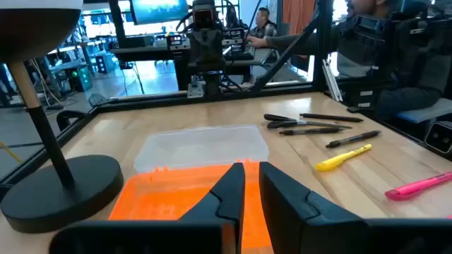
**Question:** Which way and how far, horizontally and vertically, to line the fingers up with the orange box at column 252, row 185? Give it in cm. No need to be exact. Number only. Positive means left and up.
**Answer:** (-3, -14)

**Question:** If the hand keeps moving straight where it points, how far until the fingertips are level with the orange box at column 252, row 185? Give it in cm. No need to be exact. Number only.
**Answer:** 20

